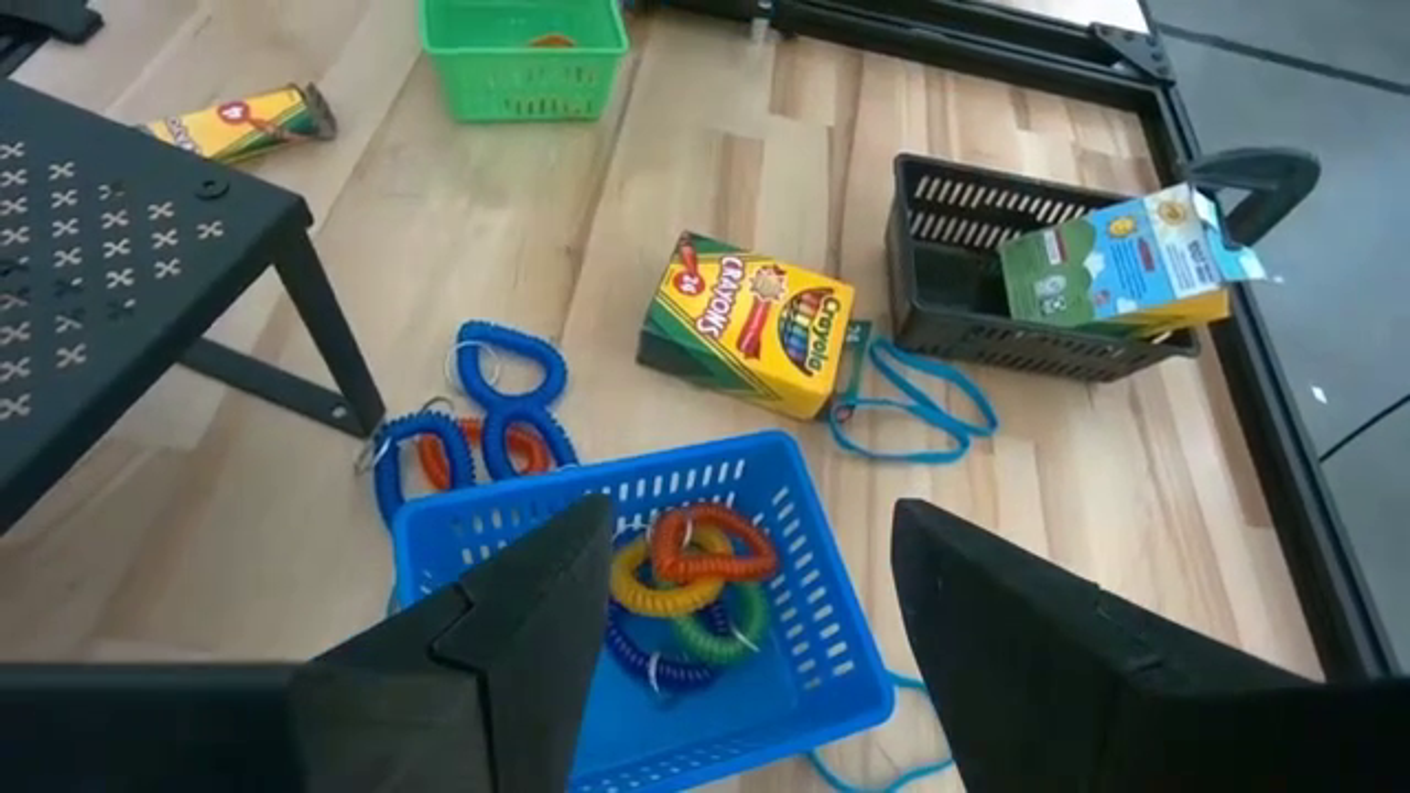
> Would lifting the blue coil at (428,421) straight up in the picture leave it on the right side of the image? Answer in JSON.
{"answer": "no"}
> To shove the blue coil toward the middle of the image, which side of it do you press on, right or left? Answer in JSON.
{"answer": "left"}
